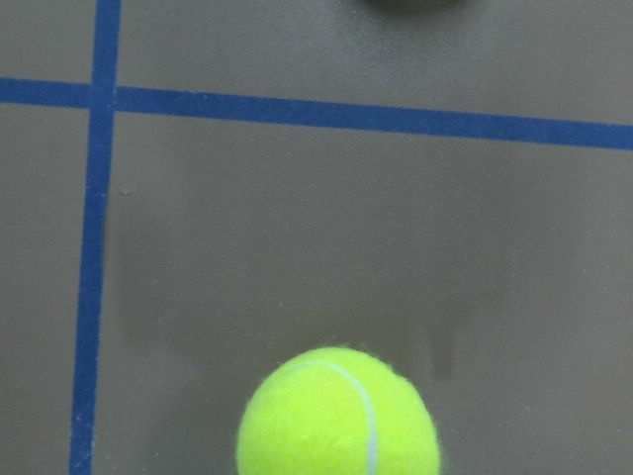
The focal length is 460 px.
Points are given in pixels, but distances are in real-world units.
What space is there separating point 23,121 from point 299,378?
6.03 inches

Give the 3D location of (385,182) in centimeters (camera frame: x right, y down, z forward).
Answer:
(2.8, -2.2, 18.9)

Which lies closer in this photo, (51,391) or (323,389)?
(323,389)

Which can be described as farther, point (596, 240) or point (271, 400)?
point (596, 240)

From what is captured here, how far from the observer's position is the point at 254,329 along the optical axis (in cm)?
19.3

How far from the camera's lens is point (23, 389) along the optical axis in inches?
7.63

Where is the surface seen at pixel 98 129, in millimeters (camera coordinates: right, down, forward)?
(-90, -44, 187)

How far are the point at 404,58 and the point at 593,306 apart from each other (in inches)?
5.17

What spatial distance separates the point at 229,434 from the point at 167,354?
44mm

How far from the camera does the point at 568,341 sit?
19.4 cm

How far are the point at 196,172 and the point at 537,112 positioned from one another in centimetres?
14.3

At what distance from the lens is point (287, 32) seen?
0.185m

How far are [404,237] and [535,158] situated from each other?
63 mm

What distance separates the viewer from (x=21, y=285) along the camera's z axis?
19.1 cm

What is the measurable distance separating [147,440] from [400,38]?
0.655ft

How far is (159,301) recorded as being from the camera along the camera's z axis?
192 mm

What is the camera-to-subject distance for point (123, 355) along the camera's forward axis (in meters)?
0.193

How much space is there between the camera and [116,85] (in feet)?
0.612

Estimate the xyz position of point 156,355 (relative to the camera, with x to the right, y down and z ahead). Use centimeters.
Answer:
(-6.8, 5.1, 19.3)

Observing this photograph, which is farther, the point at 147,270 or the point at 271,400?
the point at 147,270

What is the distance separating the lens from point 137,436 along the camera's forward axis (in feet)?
0.641
